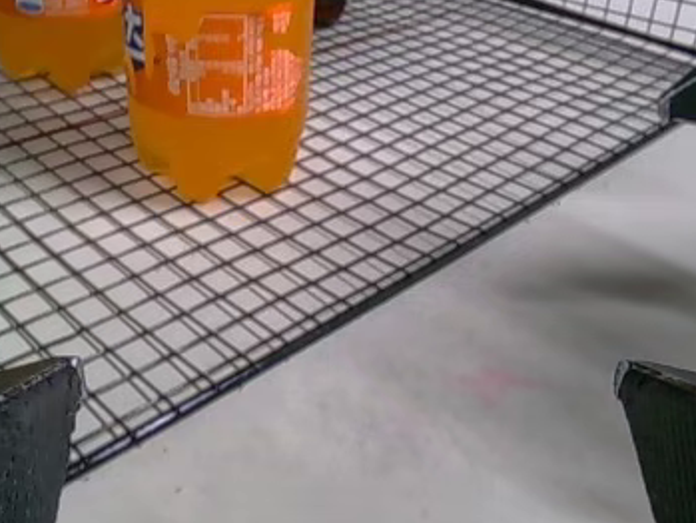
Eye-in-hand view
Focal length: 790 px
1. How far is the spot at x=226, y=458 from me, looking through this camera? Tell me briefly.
Relative to the camera, the spot at x=226, y=458 sits at a depth of 17.5 cm.
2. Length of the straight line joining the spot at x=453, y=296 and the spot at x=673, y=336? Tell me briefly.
Measured in 3D, the distance from the spot at x=453, y=296 to the spot at x=673, y=336 is 6.2 cm.
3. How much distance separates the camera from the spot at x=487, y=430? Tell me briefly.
The spot at x=487, y=430 sits 19.0 cm from the camera.
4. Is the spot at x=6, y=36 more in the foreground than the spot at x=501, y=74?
yes
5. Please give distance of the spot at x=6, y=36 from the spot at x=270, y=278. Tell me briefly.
The distance separating the spot at x=6, y=36 and the spot at x=270, y=278 is roughly 17.7 cm.
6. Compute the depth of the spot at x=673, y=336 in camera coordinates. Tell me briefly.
The spot at x=673, y=336 has a depth from the camera of 22.9 cm.
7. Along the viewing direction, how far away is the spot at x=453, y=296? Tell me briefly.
Relative to the camera, the spot at x=453, y=296 sits at a depth of 23.8 cm.
